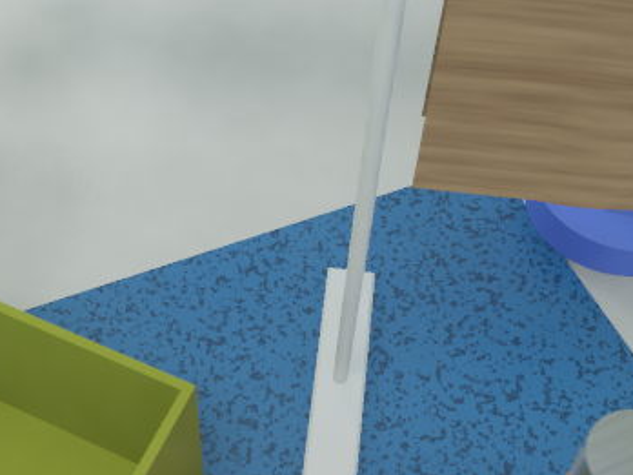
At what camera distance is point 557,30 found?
0.39 m

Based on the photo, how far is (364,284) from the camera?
26.08 inches

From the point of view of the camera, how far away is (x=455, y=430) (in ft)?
2.03

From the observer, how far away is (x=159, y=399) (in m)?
0.51

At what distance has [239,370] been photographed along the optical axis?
0.63 meters

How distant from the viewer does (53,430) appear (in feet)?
1.97

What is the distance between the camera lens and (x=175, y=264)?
67.8cm

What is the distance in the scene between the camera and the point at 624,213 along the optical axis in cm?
67.6

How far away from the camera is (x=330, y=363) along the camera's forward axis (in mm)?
627
